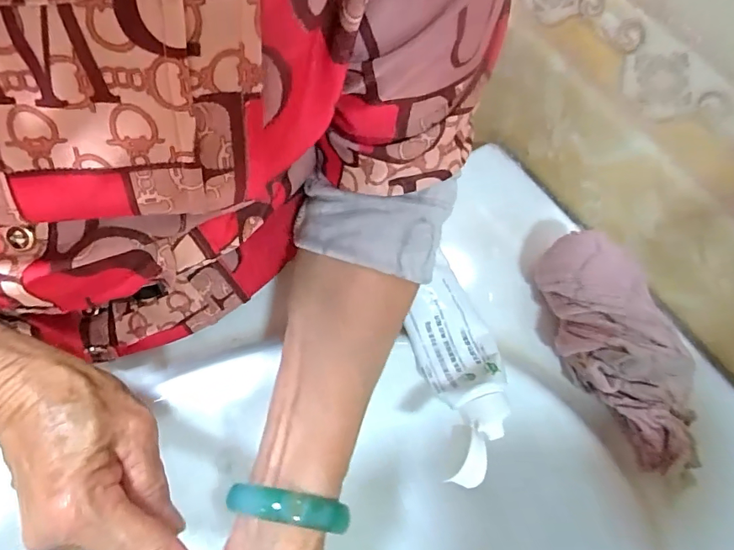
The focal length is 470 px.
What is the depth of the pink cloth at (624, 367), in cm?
31.3
